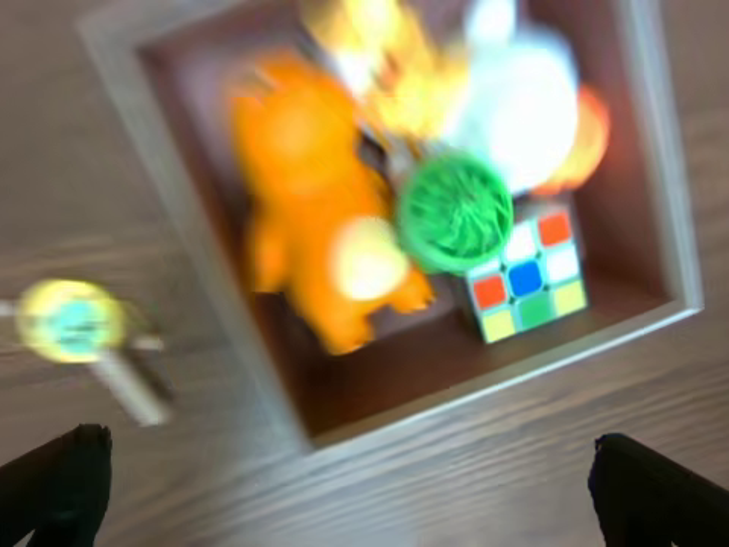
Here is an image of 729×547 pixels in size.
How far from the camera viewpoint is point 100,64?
0.829 feet

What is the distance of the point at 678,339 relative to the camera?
33.3 centimetres

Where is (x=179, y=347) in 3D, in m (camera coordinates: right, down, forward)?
(-0.113, 0.045, 0.300)

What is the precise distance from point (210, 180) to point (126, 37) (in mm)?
79

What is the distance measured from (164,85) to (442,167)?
121 millimetres

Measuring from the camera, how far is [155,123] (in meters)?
0.18

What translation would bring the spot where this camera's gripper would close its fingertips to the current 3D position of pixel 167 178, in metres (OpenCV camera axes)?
(-0.073, -0.071, 0.094)

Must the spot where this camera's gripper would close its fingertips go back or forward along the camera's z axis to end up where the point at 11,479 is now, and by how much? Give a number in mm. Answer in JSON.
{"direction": "back", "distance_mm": 27}

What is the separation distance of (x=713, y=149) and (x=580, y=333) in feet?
0.53

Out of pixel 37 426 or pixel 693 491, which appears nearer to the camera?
pixel 693 491

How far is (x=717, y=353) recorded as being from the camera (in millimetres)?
339

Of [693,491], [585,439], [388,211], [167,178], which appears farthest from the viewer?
[585,439]

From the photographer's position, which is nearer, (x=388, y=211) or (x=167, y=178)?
(x=167, y=178)

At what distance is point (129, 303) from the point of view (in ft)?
0.95

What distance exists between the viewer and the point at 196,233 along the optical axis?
197 millimetres

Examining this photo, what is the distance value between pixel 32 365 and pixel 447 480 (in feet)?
0.92

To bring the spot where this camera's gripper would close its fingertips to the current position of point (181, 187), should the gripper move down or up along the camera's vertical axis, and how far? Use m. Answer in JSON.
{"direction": "up", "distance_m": 0.068}

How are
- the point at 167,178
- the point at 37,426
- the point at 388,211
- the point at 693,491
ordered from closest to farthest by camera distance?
1. the point at 693,491
2. the point at 167,178
3. the point at 388,211
4. the point at 37,426

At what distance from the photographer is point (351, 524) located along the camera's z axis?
0.35m

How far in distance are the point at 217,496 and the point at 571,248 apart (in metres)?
0.28

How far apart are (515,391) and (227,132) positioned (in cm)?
24.4

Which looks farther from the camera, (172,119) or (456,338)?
(456,338)

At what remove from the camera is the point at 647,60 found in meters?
0.19

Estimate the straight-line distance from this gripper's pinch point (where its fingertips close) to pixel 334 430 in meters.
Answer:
0.14

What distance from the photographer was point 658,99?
197 millimetres

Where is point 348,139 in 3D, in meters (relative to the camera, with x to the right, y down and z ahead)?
(-0.007, -0.060, 0.219)

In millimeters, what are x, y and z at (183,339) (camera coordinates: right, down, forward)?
(-111, 40, 299)
